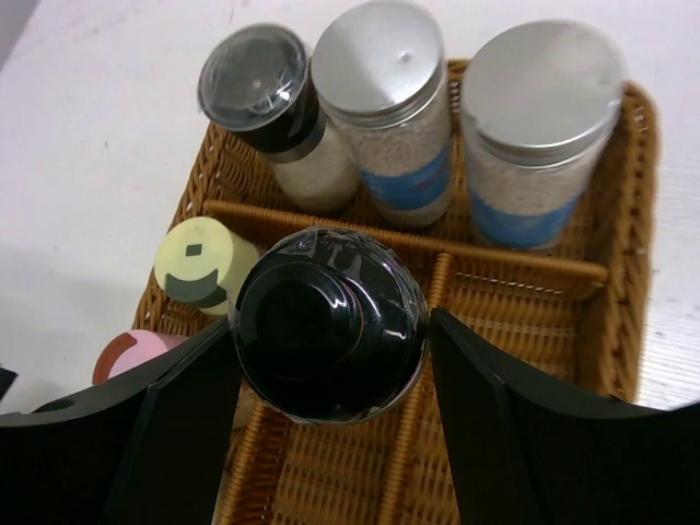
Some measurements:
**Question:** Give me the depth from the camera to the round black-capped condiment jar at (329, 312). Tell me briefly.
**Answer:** I'd say 10.6cm.

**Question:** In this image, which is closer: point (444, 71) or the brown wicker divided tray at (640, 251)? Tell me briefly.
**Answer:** Closer: point (444, 71)

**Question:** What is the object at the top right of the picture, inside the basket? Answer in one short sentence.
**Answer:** It is a clear shaker jar with a silver lid and a blue label.

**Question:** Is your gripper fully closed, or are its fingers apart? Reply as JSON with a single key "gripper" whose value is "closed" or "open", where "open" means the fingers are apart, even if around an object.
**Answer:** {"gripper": "open"}

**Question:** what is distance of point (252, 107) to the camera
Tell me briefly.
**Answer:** It's roughly 21.5cm from the lens.

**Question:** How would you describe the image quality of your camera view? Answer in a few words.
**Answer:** Slightly soft and grainy.

